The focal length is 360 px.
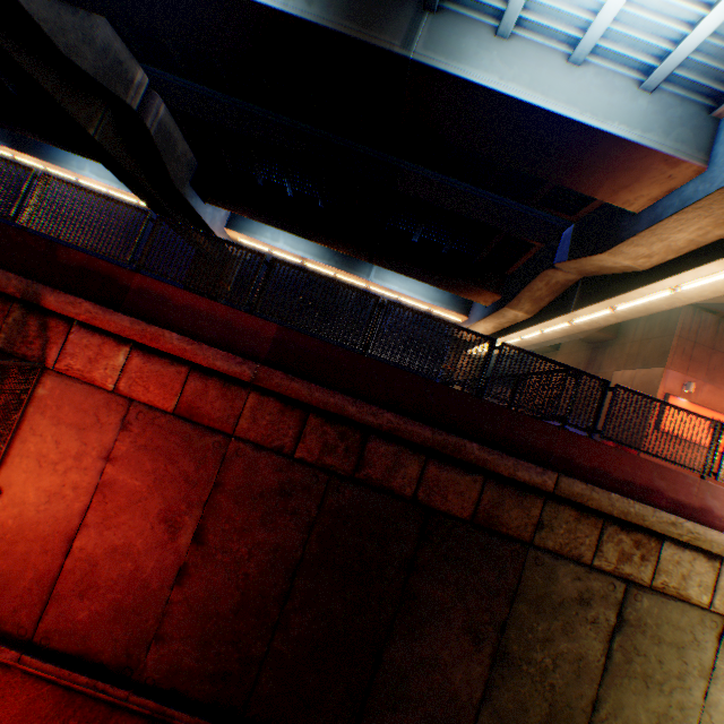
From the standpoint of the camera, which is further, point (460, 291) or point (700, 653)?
point (460, 291)

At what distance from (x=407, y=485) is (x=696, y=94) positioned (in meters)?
11.0

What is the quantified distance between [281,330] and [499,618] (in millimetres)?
6890

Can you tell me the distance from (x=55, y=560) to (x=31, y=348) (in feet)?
12.9

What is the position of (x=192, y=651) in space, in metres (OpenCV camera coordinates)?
(-3.06, 5.24, 6.56)

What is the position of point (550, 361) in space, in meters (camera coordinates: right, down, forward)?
(3.88, -0.01, 7.46)

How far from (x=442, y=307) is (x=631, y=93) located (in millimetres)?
16634

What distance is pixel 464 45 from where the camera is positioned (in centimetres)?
826

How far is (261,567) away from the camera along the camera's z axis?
6.72 m

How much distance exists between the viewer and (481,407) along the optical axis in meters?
7.28

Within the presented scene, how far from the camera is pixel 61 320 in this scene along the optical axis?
693cm

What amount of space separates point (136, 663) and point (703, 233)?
15.4 metres

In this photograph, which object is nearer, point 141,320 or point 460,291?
point 141,320

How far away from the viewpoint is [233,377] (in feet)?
22.8

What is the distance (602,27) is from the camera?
7414mm

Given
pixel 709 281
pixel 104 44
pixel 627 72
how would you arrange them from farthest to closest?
pixel 104 44, pixel 709 281, pixel 627 72

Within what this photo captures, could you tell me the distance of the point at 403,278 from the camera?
24.8 m

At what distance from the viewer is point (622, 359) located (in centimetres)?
1830

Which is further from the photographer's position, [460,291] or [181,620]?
[460,291]

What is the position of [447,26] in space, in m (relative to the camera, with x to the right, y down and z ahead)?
(1.95, -7.67, 8.28)

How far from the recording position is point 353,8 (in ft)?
27.0

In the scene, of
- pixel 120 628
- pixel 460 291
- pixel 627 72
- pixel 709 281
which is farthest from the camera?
pixel 460 291

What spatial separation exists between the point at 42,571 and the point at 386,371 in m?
7.31
